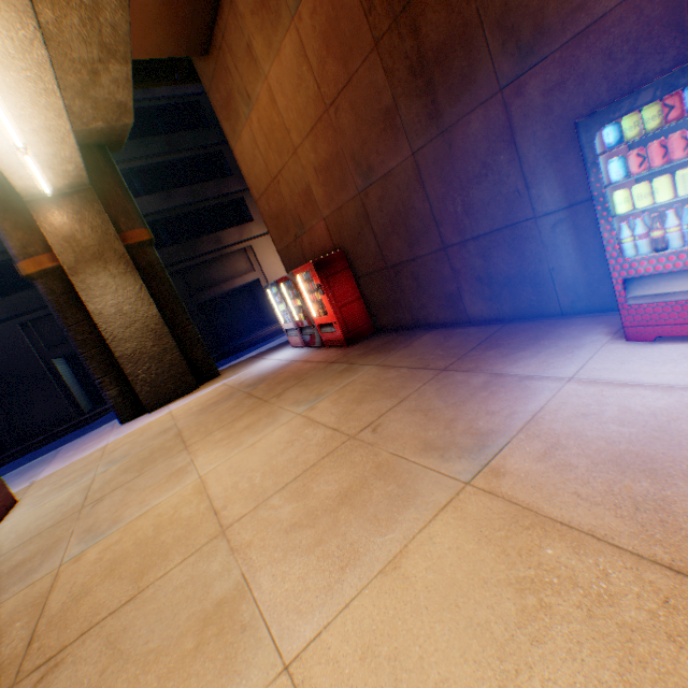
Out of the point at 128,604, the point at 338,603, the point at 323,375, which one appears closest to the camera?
the point at 338,603

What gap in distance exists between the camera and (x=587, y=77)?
331 cm

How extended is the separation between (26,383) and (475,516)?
22225 mm

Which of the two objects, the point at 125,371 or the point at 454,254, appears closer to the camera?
the point at 454,254

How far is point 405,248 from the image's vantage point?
6.19 meters

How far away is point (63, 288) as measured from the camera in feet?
30.1

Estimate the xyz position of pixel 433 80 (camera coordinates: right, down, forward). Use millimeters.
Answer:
(1166, -3428, 4469)

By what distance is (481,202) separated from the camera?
15.4 feet

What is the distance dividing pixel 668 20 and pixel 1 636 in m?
7.47

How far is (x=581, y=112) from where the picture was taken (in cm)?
346

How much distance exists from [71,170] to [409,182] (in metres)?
8.10

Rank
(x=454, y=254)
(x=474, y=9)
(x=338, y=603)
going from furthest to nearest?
(x=454, y=254)
(x=474, y=9)
(x=338, y=603)

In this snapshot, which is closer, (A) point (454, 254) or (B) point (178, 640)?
(B) point (178, 640)

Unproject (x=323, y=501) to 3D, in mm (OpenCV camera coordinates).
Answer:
(-174, 1308, 2857)

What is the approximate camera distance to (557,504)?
1966 millimetres

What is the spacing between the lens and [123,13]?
5656 mm

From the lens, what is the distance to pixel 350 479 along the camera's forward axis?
9.78 ft

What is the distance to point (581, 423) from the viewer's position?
2.51 m

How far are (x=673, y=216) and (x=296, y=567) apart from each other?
3.95 metres

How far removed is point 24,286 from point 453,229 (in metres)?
21.8

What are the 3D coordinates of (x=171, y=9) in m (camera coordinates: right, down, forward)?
(-3.47, -6.73, 6.91)

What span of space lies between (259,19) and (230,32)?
135 cm
